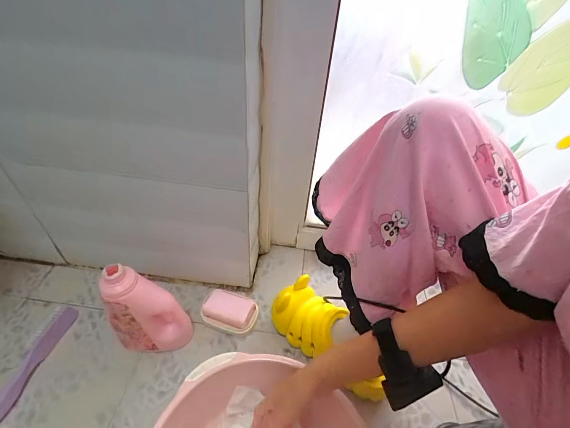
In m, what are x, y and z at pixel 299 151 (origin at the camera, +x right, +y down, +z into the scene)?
(0.032, -0.135, 0.644)

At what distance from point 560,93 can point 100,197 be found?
0.791 meters

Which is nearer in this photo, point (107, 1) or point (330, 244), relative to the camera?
point (107, 1)

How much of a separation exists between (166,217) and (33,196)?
251 millimetres

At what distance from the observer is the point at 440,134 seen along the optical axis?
13.31 inches

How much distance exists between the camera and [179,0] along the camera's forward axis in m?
0.241

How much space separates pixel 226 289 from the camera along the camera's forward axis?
2.309 feet

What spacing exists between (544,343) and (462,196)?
174 millimetres

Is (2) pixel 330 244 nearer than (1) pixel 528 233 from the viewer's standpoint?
No

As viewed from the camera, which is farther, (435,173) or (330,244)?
(330,244)

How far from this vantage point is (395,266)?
16.51 inches

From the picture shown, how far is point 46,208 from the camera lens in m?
0.588

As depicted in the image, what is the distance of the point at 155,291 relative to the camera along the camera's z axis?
0.525 metres

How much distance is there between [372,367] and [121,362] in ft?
1.577

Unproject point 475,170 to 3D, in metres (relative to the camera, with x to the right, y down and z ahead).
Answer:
(0.211, -0.048, 0.330)

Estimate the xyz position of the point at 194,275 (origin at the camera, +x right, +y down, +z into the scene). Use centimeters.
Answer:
(-20.9, 14.3, 69.2)

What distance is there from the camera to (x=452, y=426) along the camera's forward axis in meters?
0.514

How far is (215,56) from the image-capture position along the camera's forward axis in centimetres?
35.2

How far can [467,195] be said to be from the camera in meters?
0.338

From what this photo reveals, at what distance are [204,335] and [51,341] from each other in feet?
0.963

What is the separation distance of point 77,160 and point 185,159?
0.624ft

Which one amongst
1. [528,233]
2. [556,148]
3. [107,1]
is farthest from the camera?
[556,148]

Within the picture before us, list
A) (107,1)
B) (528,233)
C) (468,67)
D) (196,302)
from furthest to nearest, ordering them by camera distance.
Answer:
1. (196,302)
2. (468,67)
3. (107,1)
4. (528,233)
